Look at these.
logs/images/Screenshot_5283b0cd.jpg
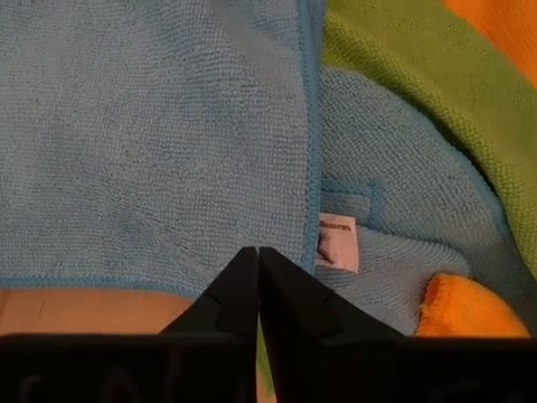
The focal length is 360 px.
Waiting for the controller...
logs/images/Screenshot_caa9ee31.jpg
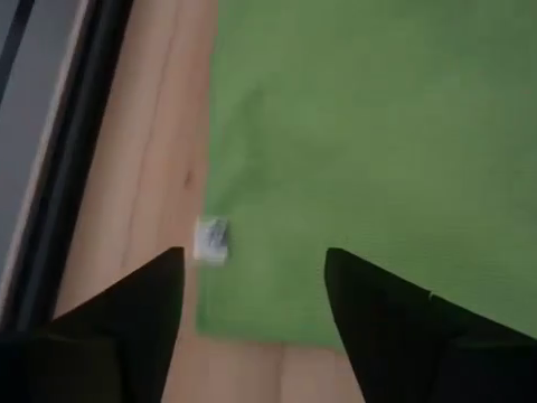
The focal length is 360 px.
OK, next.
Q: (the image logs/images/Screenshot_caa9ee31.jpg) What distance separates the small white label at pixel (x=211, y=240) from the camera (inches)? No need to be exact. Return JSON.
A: {"value_in": 7}
